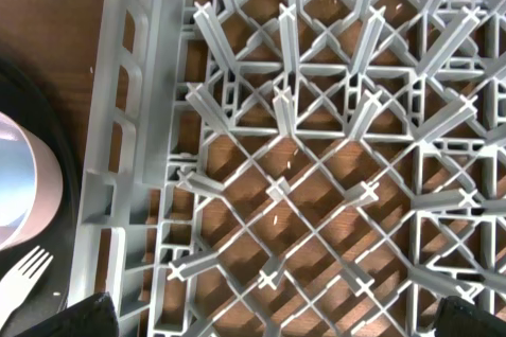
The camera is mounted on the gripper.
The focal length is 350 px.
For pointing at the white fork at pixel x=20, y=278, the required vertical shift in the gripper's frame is down.
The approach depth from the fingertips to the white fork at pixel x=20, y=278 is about 16.5 centimeters.
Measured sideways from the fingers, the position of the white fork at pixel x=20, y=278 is 22.5 centimeters to the left.
